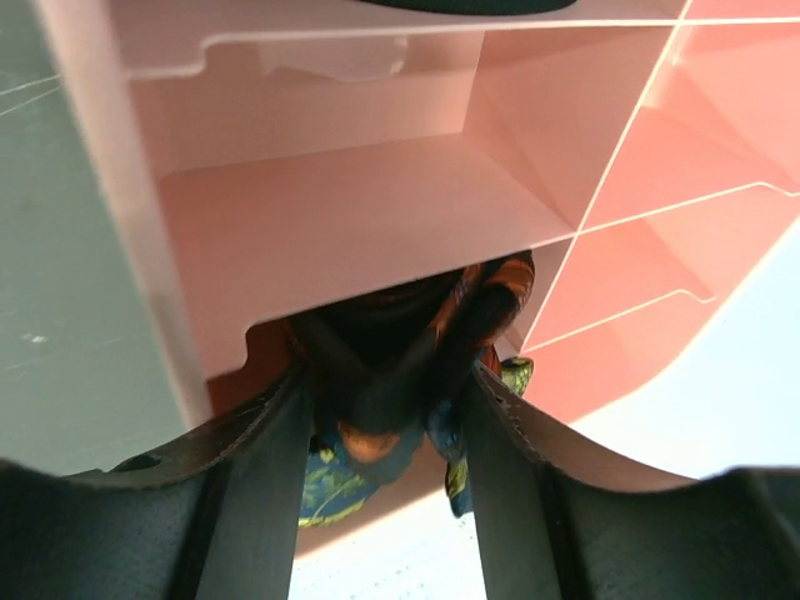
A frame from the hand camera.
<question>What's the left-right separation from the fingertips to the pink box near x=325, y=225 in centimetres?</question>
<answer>Left by 1.7 cm.</answer>
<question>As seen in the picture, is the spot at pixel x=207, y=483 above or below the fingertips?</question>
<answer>Below.</answer>
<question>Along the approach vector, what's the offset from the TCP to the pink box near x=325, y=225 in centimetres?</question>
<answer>2.5 cm.</answer>
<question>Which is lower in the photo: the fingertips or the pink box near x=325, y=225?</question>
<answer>The fingertips.</answer>
